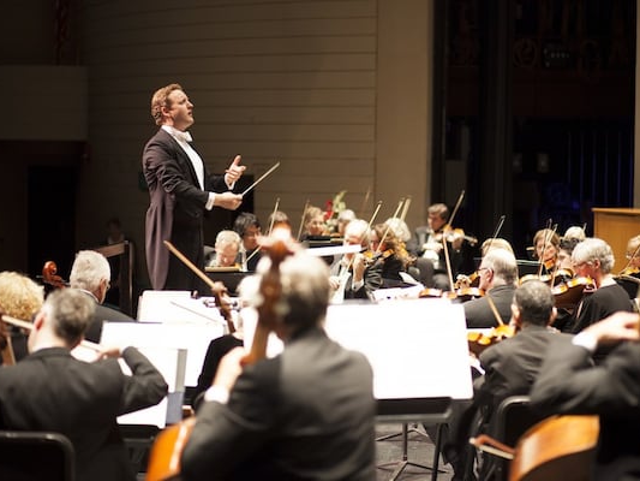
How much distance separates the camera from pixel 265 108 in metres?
20.7

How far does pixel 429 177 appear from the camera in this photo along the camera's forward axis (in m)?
20.1

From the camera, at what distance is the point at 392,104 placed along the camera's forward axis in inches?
788

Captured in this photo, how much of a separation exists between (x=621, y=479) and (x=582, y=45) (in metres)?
16.7

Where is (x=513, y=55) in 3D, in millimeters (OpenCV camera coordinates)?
(2260, -2155, 20561)

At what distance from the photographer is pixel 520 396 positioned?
6432mm

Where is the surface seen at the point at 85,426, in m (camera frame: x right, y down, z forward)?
(-0.70, 0.55, 5.25)

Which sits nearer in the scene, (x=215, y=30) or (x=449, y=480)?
(x=449, y=480)

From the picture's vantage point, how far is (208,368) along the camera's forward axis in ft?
21.7

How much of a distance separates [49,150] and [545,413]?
21.1 metres

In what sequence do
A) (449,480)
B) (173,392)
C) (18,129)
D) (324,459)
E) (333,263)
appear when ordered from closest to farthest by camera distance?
(324,459) → (173,392) → (449,480) → (333,263) → (18,129)

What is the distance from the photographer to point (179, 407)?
640 cm

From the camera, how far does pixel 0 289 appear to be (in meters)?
6.31

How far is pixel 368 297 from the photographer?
422 inches

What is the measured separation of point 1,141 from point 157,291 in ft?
55.6

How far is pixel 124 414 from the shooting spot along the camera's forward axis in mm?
5726

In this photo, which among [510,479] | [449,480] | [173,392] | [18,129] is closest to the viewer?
[510,479]

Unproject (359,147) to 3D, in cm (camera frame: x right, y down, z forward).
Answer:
(45, -107, 2017)

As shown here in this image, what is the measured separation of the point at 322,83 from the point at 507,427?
14333mm

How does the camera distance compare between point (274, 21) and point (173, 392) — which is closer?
point (173, 392)

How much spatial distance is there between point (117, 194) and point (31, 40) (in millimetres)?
3867

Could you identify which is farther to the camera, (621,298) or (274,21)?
(274,21)

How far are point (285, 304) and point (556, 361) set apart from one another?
105cm
